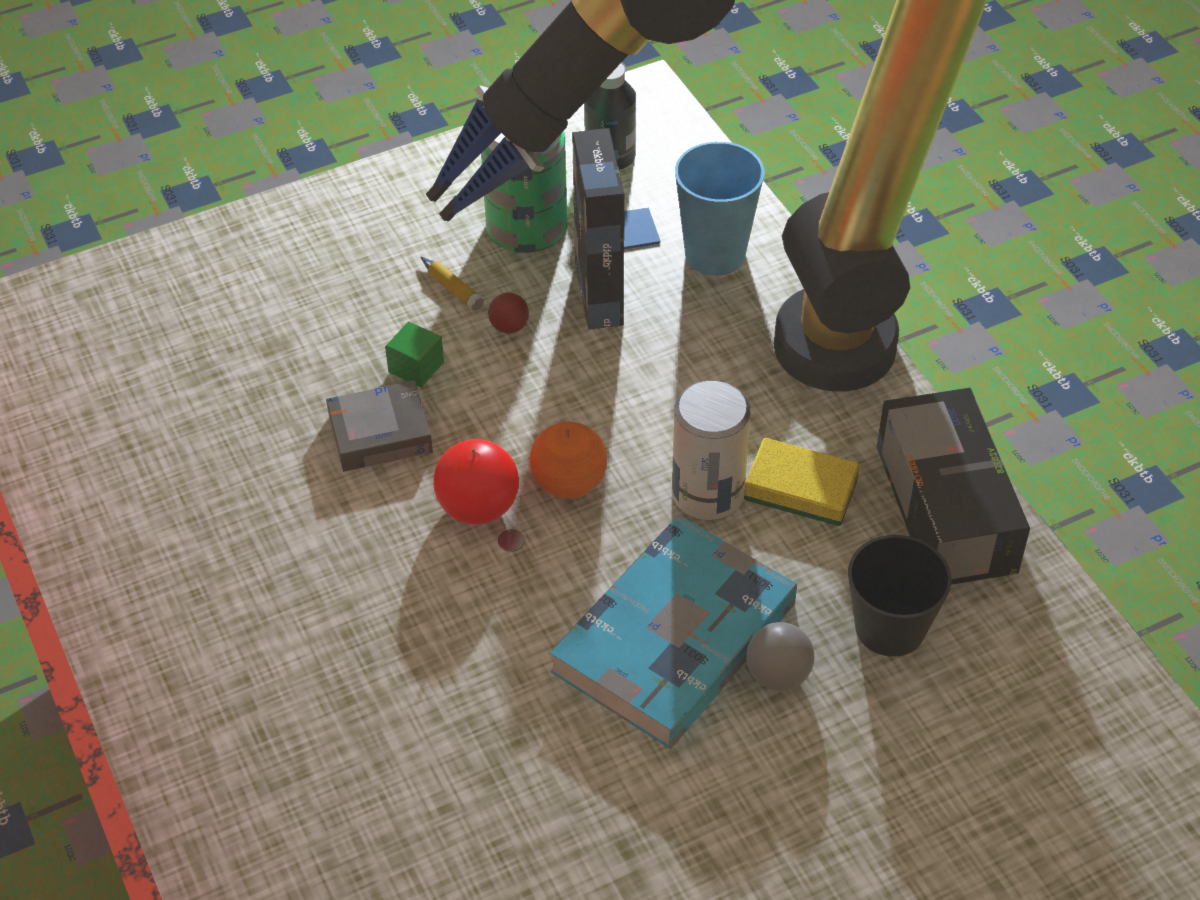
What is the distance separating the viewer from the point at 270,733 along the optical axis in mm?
1641

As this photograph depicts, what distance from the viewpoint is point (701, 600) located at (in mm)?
1688

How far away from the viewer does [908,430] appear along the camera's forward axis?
1.76 metres

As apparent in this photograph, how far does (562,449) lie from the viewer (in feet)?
5.76

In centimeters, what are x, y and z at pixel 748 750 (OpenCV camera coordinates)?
(12.2, 24.7, 162.7)

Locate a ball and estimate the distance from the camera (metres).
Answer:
(780, 656), 1.625 metres

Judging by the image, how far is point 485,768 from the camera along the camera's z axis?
1.62 metres

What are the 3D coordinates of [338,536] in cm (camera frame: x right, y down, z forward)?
(-23.4, 7.8, 177.4)

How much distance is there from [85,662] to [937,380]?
148.5 cm

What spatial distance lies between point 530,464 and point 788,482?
233 millimetres

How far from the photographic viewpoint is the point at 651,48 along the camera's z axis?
330.5cm

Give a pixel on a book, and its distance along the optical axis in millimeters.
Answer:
[672,630], 1669 millimeters

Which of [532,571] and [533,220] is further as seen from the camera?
[533,220]

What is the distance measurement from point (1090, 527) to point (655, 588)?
3.702 feet

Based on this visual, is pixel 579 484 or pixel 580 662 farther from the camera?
pixel 579 484

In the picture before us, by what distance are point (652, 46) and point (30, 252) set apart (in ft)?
3.50

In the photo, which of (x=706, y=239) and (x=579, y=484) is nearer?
(x=579, y=484)

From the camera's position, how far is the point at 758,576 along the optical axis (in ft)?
5.59

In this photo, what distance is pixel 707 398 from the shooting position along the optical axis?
1714 mm
